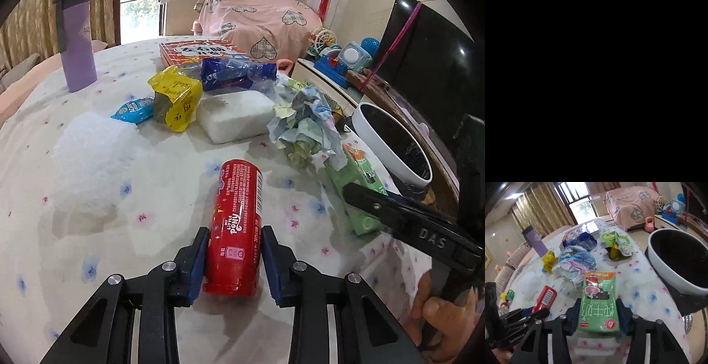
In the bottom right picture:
Before I pick it up, is the green milk carton near 599,303 wider than 1.7 cm?
Yes.

Depth estimate for the green milk carton near 599,303, please. Tell me briefly.
10 cm, roughly.

